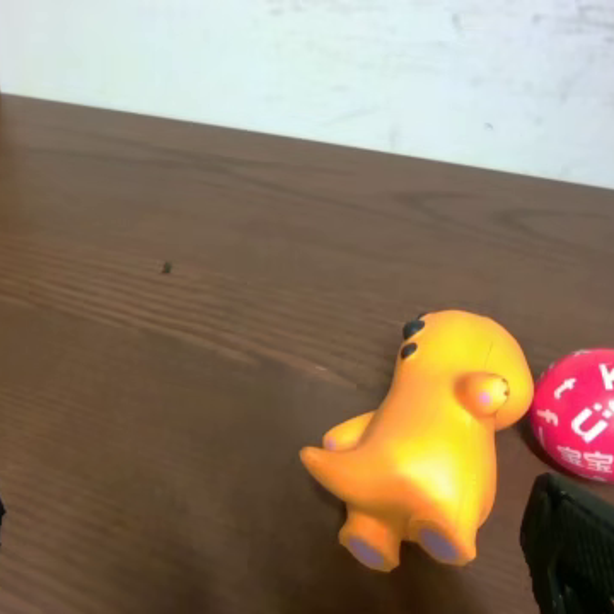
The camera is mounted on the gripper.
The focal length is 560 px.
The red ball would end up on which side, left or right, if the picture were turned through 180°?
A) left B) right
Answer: A) left
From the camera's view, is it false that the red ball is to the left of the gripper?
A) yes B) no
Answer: A) yes
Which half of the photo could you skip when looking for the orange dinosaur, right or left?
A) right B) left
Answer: B) left
